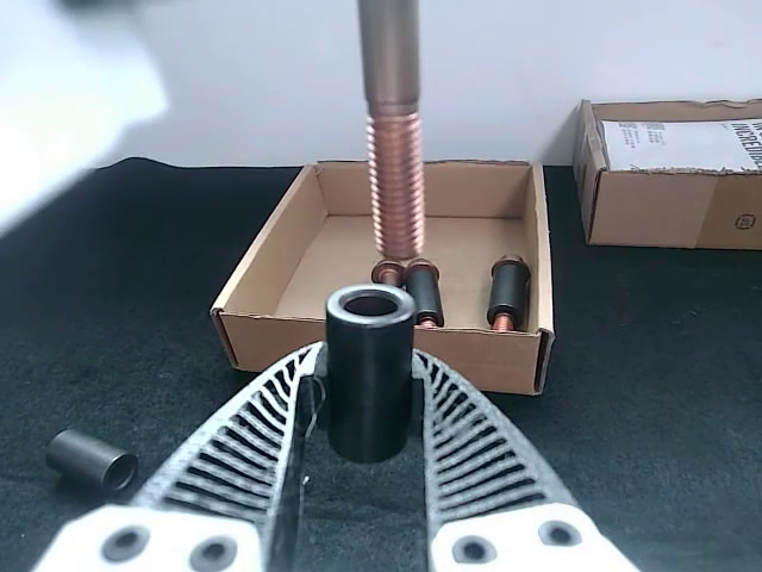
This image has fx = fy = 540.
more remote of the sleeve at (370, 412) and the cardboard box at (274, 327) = cardboard box
